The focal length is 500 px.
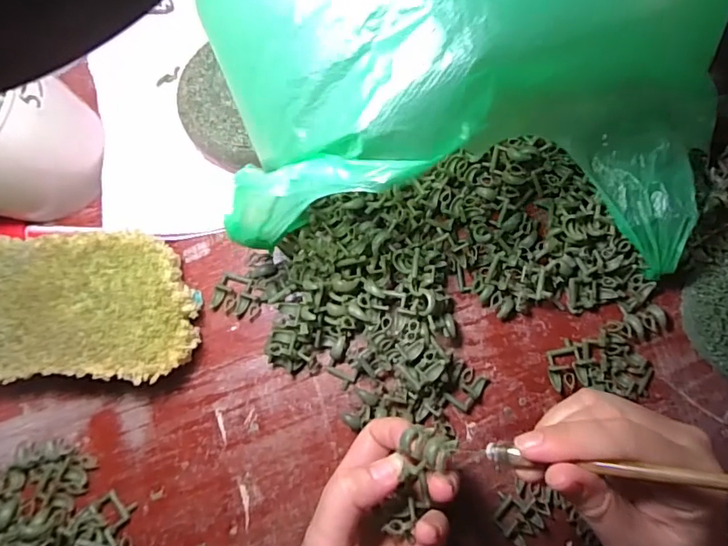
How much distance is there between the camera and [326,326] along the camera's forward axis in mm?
356

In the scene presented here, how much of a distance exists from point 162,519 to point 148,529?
0.034 ft

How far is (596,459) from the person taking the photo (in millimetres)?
217

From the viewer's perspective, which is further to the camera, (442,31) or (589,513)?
(589,513)

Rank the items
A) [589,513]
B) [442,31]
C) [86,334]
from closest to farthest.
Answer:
[442,31]
[589,513]
[86,334]

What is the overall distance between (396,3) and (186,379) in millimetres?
290

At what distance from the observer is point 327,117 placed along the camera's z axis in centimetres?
22.7

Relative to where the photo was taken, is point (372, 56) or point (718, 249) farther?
point (718, 249)

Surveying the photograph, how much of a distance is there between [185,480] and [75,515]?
6.9cm

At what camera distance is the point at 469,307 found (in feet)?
1.209

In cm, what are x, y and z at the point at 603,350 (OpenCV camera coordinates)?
(17.2, 5.5, 34.8)

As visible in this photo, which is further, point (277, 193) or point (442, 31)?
point (277, 193)

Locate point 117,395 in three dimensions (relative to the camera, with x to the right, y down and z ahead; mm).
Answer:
(-170, 84, 376)

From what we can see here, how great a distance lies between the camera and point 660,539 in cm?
22.3

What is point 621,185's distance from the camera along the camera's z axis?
31.3 cm

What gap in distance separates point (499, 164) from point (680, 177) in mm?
122

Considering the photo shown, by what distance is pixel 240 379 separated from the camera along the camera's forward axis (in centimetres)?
37.2

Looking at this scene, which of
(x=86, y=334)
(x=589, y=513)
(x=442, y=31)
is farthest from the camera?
(x=86, y=334)

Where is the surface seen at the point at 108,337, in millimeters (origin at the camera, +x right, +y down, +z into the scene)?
(-160, 39, 339)

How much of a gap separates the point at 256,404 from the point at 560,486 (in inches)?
8.71

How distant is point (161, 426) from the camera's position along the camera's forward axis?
0.371m

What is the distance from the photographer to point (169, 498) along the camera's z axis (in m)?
0.364

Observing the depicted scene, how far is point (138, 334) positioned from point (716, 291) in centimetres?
39.7
